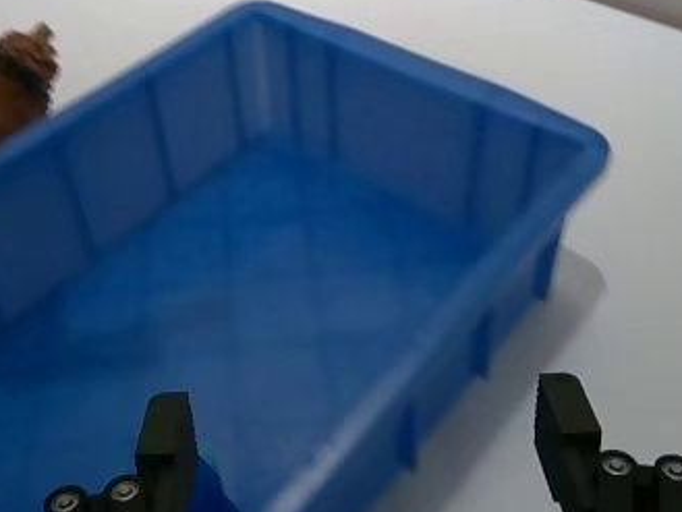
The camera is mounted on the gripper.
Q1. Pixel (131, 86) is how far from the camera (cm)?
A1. Roughly 32.2 cm.

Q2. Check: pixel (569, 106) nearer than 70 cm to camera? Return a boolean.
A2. True

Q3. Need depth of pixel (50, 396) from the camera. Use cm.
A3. Around 30.1 cm.

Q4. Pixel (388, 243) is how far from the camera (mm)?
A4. 355 mm, roughly.

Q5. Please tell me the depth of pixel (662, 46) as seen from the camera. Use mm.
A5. I'd estimate 463 mm.

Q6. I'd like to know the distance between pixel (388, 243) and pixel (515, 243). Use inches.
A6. Roughly 4.0 in in a straight line.

